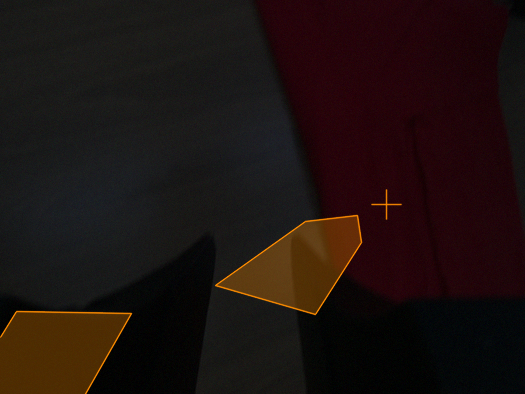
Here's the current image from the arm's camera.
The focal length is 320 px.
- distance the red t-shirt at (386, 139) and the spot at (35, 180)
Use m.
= 0.301
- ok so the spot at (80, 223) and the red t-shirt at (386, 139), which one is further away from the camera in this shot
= red t-shirt at (386, 139)
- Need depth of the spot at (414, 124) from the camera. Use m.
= 0.317
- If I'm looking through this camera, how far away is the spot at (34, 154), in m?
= 0.238
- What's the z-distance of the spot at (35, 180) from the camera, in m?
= 0.238
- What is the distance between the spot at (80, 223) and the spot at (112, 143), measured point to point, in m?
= 0.067
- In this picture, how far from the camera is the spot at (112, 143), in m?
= 0.252
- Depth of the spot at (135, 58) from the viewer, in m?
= 0.254
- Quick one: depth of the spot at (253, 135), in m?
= 0.282
